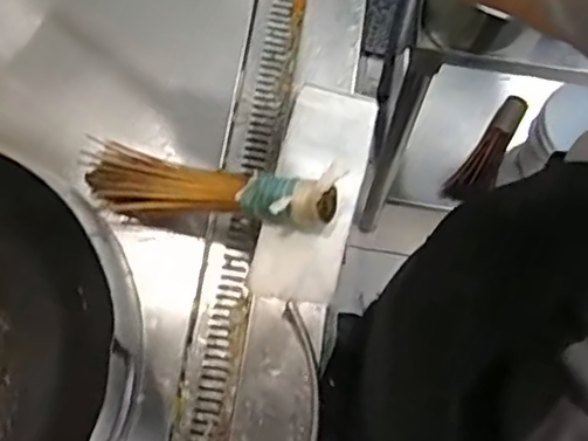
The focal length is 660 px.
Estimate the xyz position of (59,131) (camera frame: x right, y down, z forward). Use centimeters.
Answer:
(-36.3, -13.7, 103.0)

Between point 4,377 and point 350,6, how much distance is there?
574mm

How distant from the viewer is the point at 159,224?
2.625 ft

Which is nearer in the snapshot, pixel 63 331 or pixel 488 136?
pixel 63 331

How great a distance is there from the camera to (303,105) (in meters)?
0.76

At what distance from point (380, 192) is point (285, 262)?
85.3 cm

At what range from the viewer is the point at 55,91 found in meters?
1.02

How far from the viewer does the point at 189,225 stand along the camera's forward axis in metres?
0.80

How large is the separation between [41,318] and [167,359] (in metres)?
0.17

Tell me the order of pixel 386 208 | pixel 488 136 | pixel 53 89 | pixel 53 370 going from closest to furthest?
1. pixel 53 370
2. pixel 53 89
3. pixel 488 136
4. pixel 386 208

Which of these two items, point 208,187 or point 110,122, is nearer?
point 208,187

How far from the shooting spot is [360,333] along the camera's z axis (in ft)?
4.50

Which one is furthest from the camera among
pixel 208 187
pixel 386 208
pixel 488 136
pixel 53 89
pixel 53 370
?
pixel 386 208

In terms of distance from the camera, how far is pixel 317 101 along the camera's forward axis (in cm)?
76.0

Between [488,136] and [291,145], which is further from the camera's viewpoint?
[488,136]

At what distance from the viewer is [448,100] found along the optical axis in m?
1.43

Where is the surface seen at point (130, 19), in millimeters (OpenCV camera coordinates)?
(-257, -316, 1048)

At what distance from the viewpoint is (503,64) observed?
786 mm

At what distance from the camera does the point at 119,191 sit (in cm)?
76.0

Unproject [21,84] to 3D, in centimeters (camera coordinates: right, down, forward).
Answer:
(-40.5, -20.2, 99.4)

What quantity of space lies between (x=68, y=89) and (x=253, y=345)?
1.847 feet

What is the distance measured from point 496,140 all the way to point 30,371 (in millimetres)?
967

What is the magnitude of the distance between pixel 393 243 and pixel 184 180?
0.79 metres
